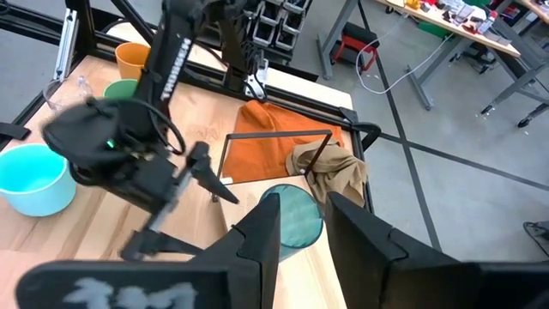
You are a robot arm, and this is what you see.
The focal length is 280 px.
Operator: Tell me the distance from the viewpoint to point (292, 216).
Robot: 373 mm
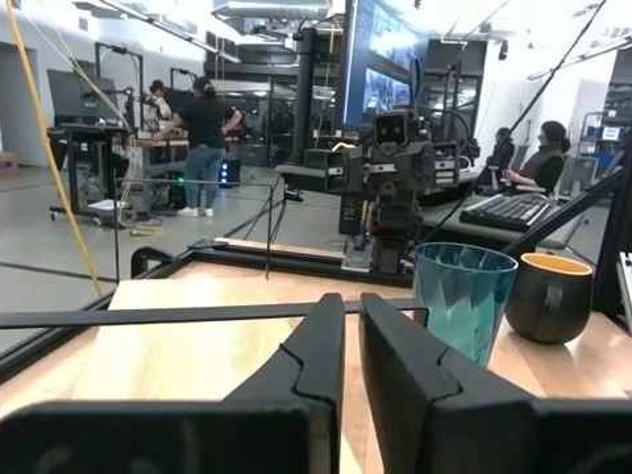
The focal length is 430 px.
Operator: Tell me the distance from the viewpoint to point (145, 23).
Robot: 5297 mm
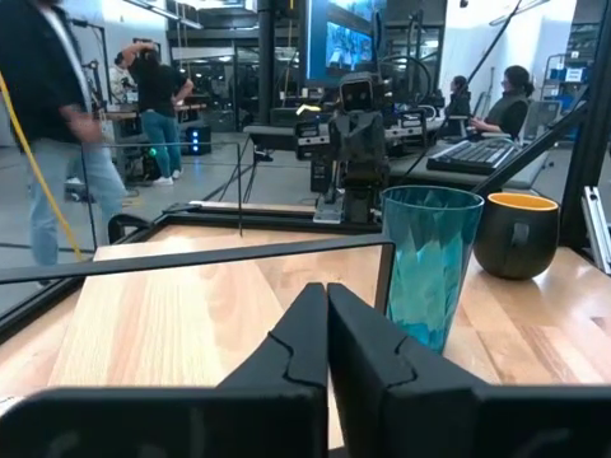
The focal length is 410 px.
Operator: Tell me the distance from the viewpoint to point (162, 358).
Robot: 321 mm
